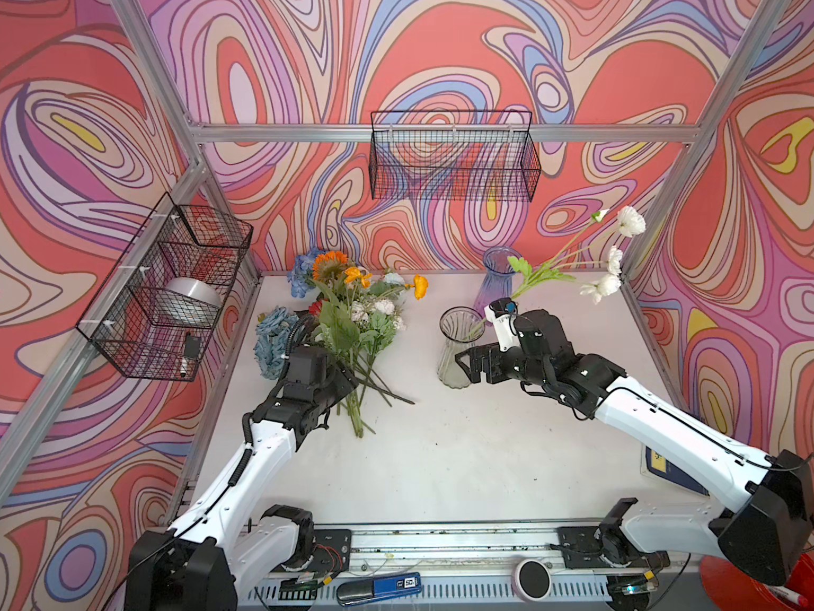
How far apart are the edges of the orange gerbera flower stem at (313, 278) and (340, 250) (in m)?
0.102
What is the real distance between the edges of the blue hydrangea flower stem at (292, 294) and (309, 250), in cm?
13.4
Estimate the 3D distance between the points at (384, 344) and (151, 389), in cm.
51.2
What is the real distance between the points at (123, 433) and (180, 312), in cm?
24.5
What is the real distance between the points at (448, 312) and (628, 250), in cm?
74.2
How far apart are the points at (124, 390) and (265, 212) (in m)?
0.585
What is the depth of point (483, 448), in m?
0.889
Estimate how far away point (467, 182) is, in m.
1.063
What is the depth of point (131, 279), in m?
0.692
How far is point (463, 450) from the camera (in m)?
0.882
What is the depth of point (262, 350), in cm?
88.9
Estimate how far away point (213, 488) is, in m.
0.461
